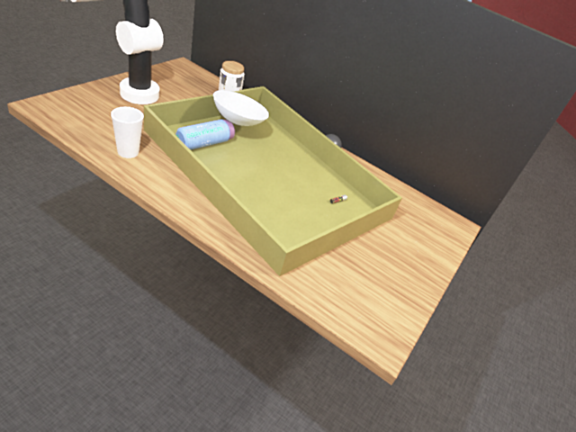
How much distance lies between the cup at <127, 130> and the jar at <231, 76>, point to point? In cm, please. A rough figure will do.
42 centimeters

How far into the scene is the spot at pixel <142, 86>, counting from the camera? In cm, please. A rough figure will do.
135 centimeters

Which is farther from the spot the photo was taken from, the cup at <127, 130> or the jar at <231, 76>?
The jar

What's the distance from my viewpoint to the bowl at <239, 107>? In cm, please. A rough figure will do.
136 centimeters

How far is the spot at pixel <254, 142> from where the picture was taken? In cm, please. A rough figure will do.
134 centimeters

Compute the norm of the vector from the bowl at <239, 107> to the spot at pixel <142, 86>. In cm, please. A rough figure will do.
28 centimeters

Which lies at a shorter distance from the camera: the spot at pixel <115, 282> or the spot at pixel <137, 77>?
The spot at pixel <137, 77>

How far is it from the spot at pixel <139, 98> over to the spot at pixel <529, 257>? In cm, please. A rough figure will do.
228 centimeters

